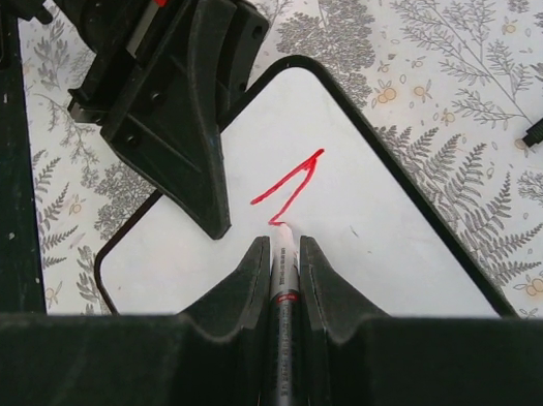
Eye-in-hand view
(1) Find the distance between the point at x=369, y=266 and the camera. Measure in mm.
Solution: 176
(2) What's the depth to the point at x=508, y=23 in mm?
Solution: 331
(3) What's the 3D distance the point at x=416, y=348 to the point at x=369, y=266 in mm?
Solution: 142
